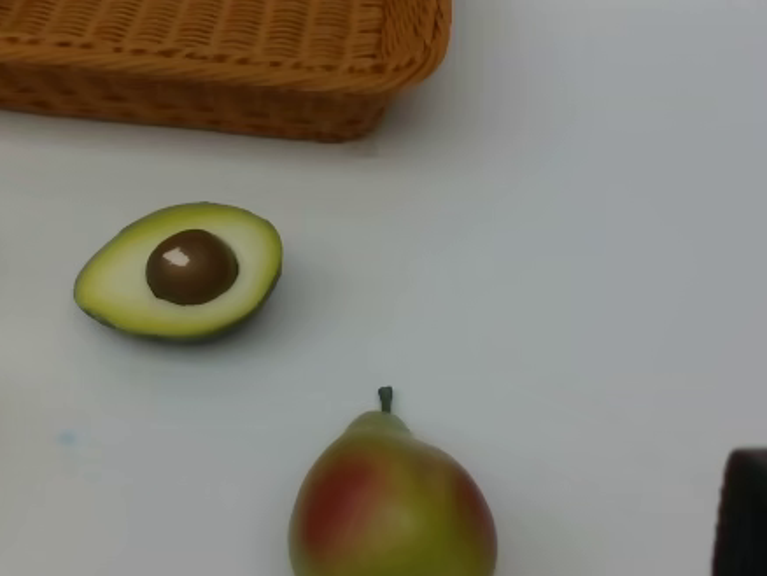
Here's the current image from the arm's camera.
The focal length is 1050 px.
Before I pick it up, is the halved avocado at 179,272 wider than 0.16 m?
nope
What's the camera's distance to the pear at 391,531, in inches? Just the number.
13.7
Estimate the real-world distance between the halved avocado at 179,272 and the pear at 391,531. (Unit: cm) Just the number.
15.2
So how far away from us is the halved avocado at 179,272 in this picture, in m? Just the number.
0.449
